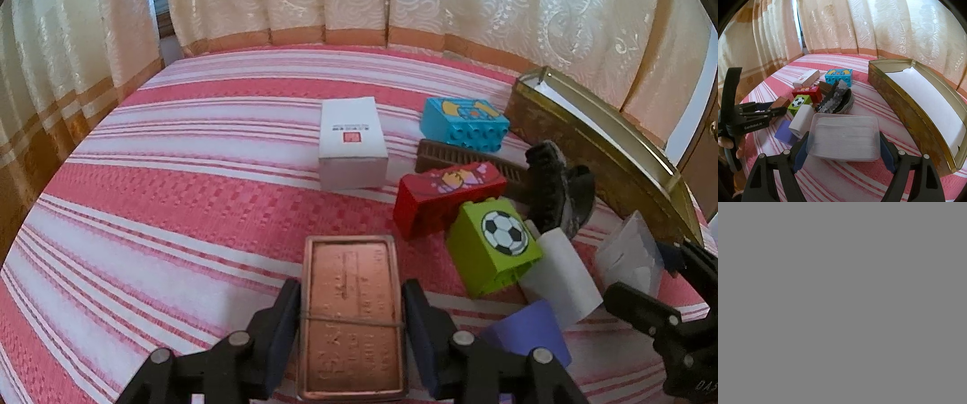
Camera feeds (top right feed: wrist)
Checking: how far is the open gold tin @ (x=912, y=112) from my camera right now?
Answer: 4.4 inches
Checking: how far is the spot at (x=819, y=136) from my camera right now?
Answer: 3.9 inches
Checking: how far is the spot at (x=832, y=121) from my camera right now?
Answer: 4.2 inches
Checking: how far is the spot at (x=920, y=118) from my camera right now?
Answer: 3.9 inches
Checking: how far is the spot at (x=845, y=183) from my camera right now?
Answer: 3.6 inches
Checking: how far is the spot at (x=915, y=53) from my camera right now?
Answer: 9.9 inches
